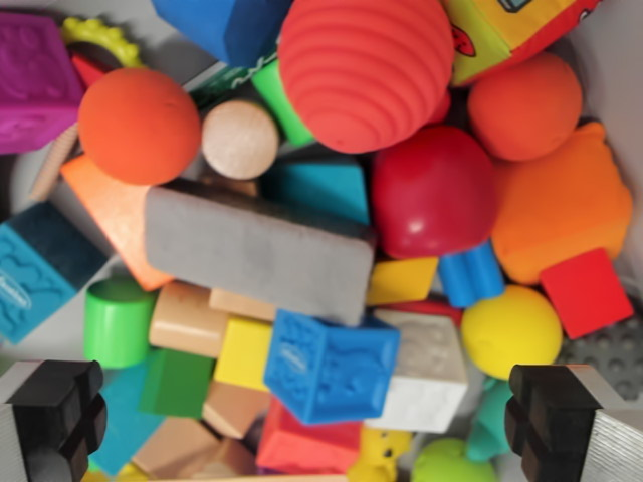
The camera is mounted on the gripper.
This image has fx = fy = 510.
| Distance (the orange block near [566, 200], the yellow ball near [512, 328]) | 8.4 centimetres |
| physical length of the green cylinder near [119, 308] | 6.0 centimetres |
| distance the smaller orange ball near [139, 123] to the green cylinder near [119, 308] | 12.5 centimetres |
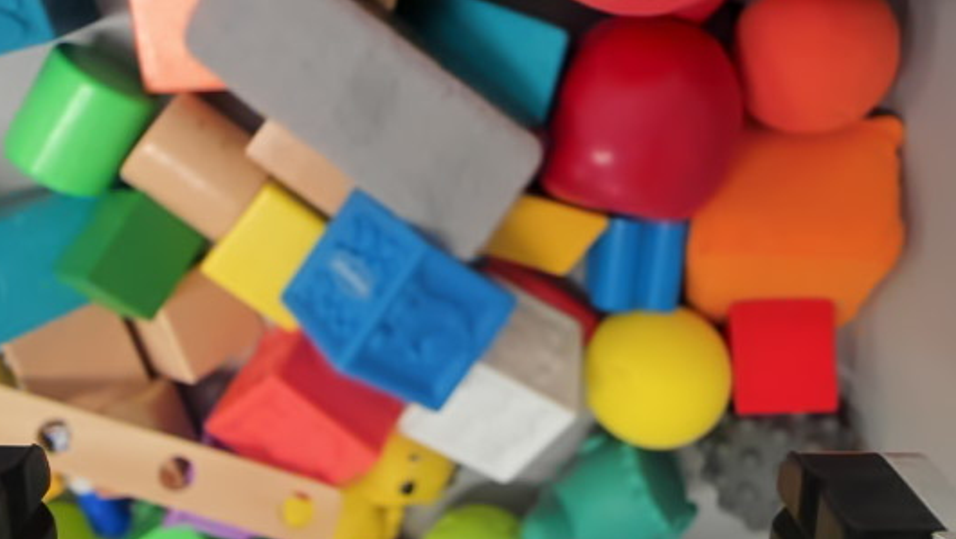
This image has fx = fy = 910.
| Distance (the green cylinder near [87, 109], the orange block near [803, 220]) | 27.3 centimetres |
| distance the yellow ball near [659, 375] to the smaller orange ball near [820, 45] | 14.0 centimetres |
